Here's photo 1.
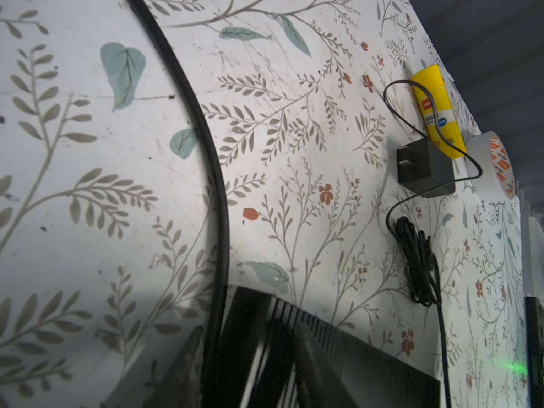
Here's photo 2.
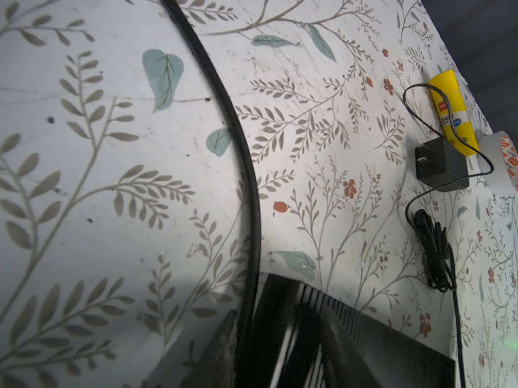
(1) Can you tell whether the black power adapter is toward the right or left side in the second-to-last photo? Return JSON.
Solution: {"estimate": "right"}
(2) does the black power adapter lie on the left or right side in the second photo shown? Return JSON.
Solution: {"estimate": "right"}
